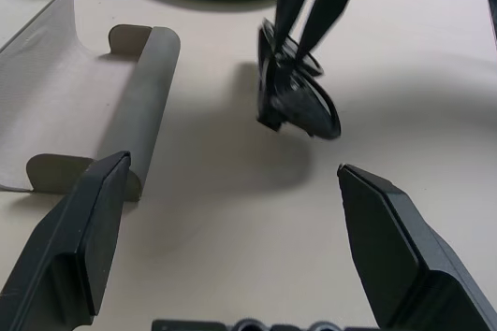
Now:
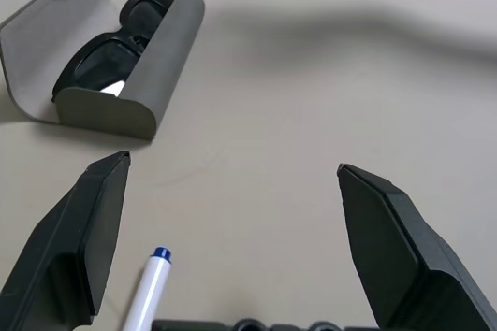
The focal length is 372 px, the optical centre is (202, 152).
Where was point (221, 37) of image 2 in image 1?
[199, 74]
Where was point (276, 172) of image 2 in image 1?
[275, 227]
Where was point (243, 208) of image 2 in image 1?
[244, 274]
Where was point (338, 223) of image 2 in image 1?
[348, 281]
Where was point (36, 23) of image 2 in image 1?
out of view
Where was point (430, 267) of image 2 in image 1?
on the gripper
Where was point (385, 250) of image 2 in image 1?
on the gripper
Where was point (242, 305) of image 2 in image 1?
out of view
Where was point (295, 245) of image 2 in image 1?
[305, 314]
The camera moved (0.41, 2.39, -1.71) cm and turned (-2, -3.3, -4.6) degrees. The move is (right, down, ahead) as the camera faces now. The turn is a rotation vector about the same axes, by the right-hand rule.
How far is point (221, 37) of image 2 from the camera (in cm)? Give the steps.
In image 1: (199, 74)
Lens distortion: small
Corrected for the turn = (199, 74) rotated by (2, 3.3, 4.6) degrees = (227, 61)
Parallax in y = 61 - 37 = 24 px
Pixels from centre = 61 - 152 = -91 px
Depth = (focal length · move down - pixels from centre · move ahead) / parallax = (372 · 2.39 - (-91) · (-1.71)) / 24 = (889.08 - 155.61) / 24 = 733.47 / 24 = 30.6 cm
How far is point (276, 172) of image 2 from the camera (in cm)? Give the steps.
In image 1: (275, 227)
Lens distortion: small
Corrected for the turn = (275, 227) rotated by (2, 3.3, 4.6) degrees = (291, 221)
Parallax in y = 221 - 172 = 49 px
Pixels from centre = 221 - 152 = 69 px
Depth = (focal length · move down - pixels from centre · move ahead) / parallax = (372 · 2.39 - 69 · (-1.71)) / 49 = (889.08 - (-117.99)) / 49 = 1007.07 / 49 = 20.6 cm
